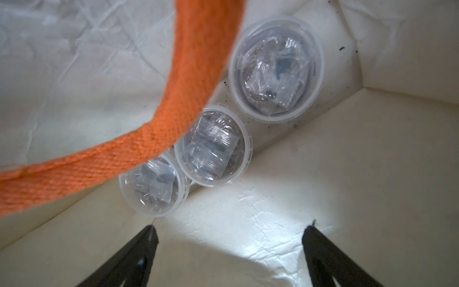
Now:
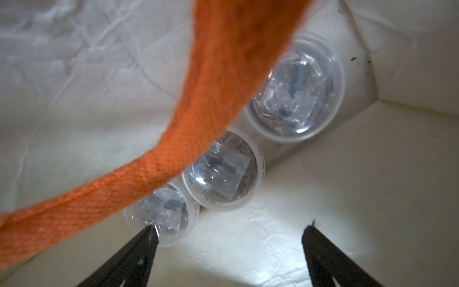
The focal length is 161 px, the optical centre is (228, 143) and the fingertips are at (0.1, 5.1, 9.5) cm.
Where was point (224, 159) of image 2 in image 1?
[214, 138]
